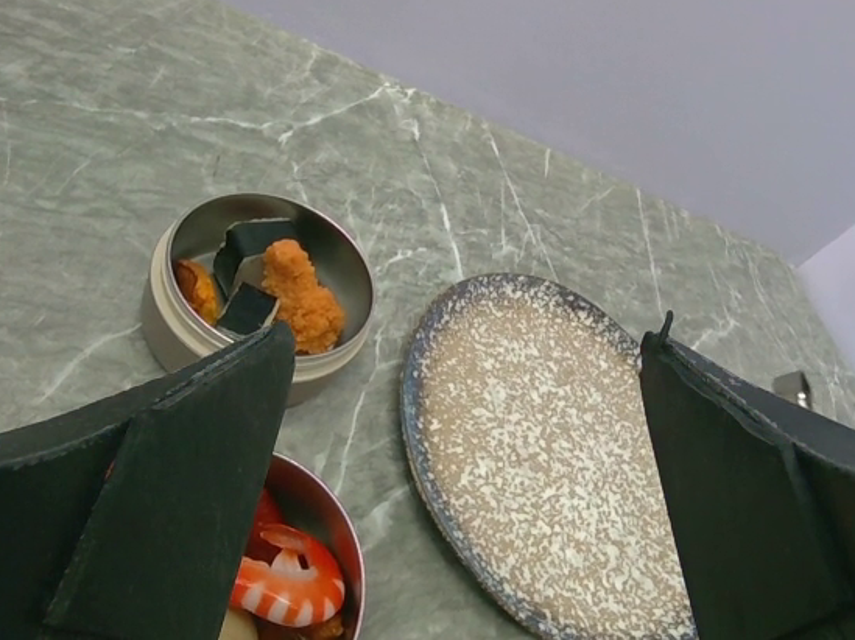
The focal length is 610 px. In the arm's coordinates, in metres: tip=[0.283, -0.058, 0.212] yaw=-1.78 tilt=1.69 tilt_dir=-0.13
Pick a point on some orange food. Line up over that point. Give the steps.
Orange food: pixel (312, 312)
Spot straight below the gripper: (262, 557)
Error right in the image: about -0.009 m (measured parallel to the ground, though from here the point appears right of the landing spot)
Error up in the image: about 0.131 m
Image right, in the arm's axes = (cos(yaw), sin(yaw)) = (cos(-1.78), sin(-1.78)) = (-0.208, -0.978)
Image up, in the arm's axes = (-sin(yaw), cos(yaw)) = (0.978, -0.208)
Move = error right * image right + error up * image up = -0.009 * (-0.208, -0.978) + 0.131 * (0.978, -0.208) = (0.130, -0.018) m
New position = tip + move = (0.283, -0.058) + (0.130, -0.018) = (0.413, -0.076) m
Length of the move = sqrt(0.130^2 + (-0.018)^2) = 0.131 m
Lined up before moving (within 0.02 m)? 0.131 >= 0.02, so no
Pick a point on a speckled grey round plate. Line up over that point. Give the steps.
Speckled grey round plate: pixel (530, 453)
Spot straight below the gripper: (262, 557)
Error right in the image: about 0.159 m
Error up in the image: about 0.118 m
Image right, in the arm's axes = (cos(yaw), sin(yaw)) = (cos(-1.78), sin(-1.78)) = (-0.208, -0.978)
Image up, in the arm's axes = (-sin(yaw), cos(yaw)) = (0.978, -0.208)
Move = error right * image right + error up * image up = 0.159 * (-0.208, -0.978) + 0.118 * (0.978, -0.208) = (0.082, -0.180) m
New position = tip + move = (0.283, -0.058) + (0.082, -0.180) = (0.365, -0.238) m
Length of the move = sqrt(0.082^2 + (-0.180)^2) = 0.198 m
Lined up before moving (within 0.02 m)? 0.198 >= 0.02, so no
